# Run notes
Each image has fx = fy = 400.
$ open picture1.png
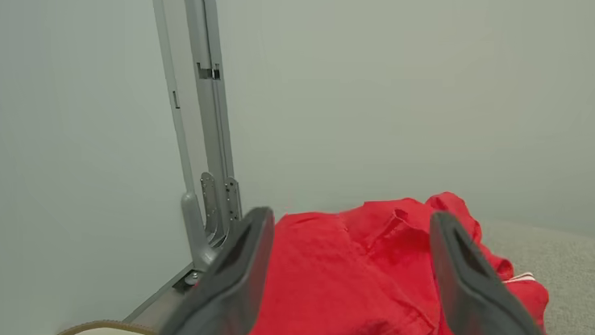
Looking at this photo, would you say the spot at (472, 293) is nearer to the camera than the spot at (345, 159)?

Yes.

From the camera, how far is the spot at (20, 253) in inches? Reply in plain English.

Its depth is about 21.7 inches.

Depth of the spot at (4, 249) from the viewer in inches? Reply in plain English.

About 20.8 inches.

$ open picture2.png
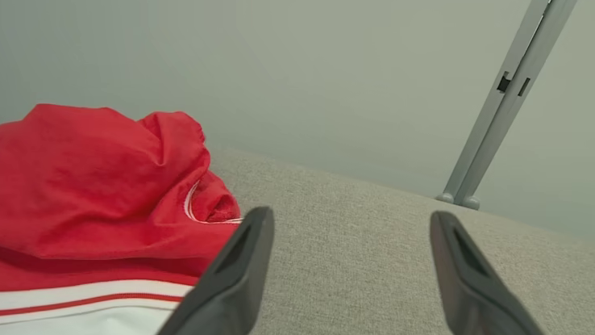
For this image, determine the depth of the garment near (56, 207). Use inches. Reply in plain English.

About 9.1 inches.

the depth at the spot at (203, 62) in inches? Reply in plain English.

23.4 inches, roughly.

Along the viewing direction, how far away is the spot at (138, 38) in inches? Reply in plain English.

I'd say 22.4 inches.

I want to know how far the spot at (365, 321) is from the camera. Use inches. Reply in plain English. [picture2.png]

About 9.6 inches.

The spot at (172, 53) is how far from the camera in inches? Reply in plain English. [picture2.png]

22.9 inches.

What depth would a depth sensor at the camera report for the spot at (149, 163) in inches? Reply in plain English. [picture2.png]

Maybe 10.1 inches.

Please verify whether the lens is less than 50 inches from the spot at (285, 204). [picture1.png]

Yes.

